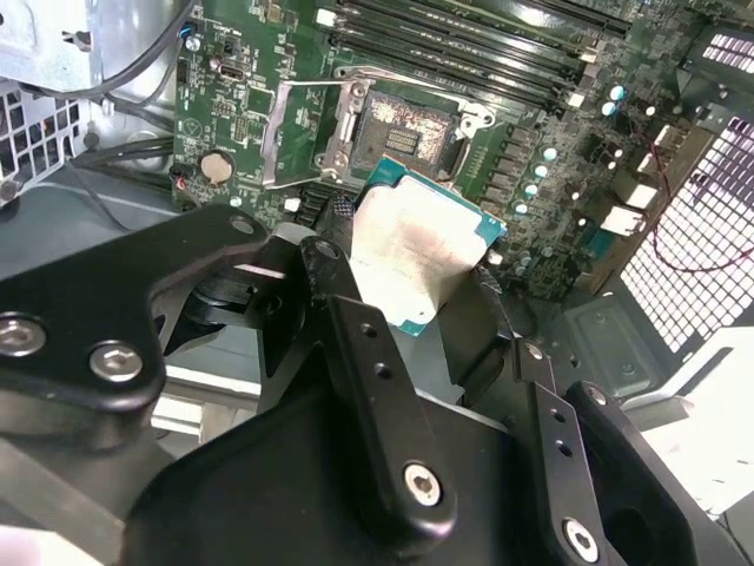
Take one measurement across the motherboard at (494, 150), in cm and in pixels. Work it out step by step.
True size ≈ 31.6 cm
Edges: (176, 150), (675, 150)
Size in the image = 675 - 176 = 499 px
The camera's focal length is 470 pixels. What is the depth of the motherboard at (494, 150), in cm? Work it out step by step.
Depth = focal length * true size / size in the image = 470 * 31.6 / 499 = 29.8 cm
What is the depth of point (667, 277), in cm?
27.1
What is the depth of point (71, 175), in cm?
31.6
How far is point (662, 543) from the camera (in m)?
0.083
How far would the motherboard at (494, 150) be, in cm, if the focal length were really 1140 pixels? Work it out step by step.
Depth = focal length * true size / size in the image = 1140 * 31.6 / 499 = 72.2 cm
